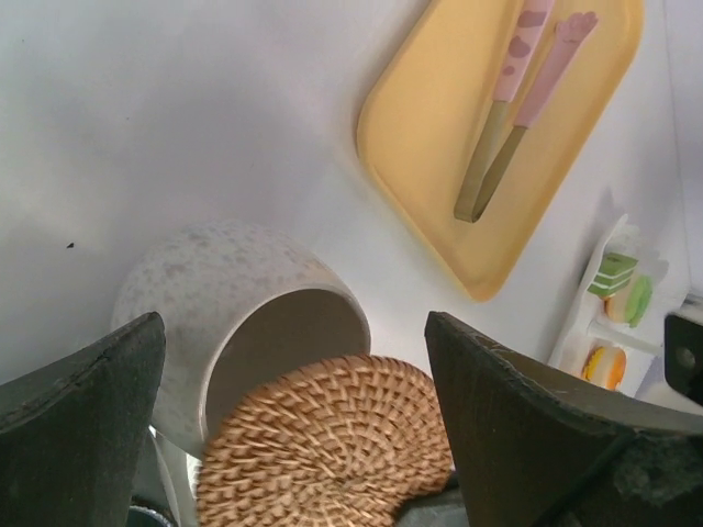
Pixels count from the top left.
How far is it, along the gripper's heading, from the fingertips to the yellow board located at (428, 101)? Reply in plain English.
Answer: Depth-wise, along the approach, the yellow board lies in front of the fingers by 18.6 centimeters.
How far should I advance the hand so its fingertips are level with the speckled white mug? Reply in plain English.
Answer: The along-axis distance from the fingertips to the speckled white mug works out to 1.9 centimeters.
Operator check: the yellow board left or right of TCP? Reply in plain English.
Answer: Relative to the end effector, the yellow board falls on the right.
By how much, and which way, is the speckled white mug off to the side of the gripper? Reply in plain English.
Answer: For the fingers to line up with the speckled white mug, the hand should shift 1.2 centimeters left.
